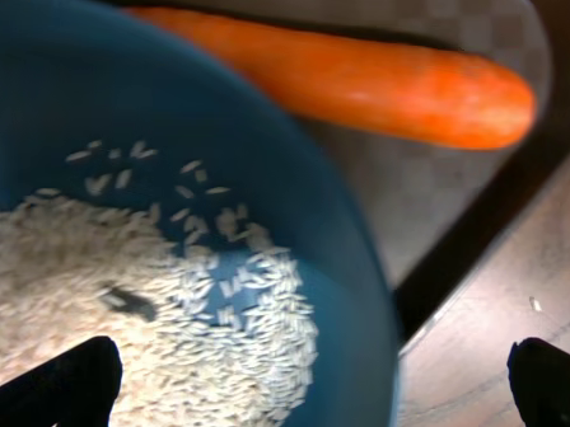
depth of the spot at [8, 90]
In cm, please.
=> 12.6
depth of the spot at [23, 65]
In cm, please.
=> 11.9
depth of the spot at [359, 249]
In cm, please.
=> 12.1
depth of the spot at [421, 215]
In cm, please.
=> 15.3
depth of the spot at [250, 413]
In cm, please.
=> 15.8
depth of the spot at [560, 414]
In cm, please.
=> 7.5
